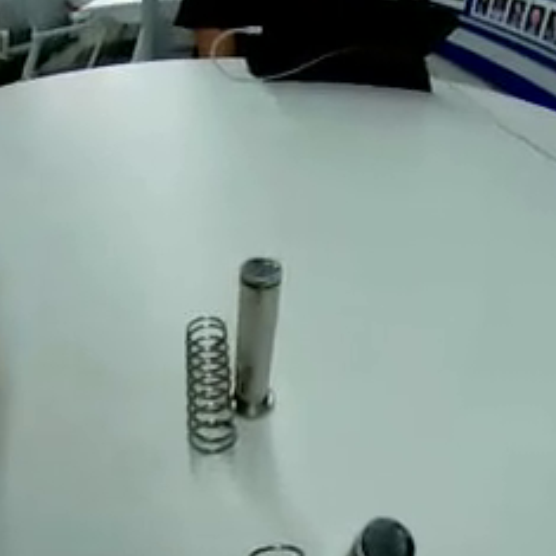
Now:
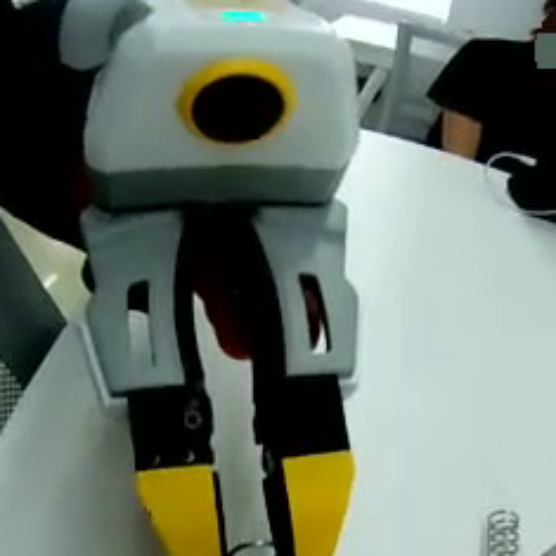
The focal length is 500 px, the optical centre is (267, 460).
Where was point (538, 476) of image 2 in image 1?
hidden
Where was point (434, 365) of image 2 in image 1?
[127, 226]
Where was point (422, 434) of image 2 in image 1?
[106, 290]
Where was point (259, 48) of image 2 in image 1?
moved
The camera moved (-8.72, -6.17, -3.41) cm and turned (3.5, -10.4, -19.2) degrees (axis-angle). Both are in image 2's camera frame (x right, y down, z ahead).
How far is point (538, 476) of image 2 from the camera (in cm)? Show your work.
Same point in image 1: hidden, so can't triangulate
Estimated depth ≈ 24.4 cm
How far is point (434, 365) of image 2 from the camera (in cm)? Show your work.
Same point in image 1: (127, 226)
Lens distortion: too large to triangulate
Estimated depth ≈ 28.1 cm
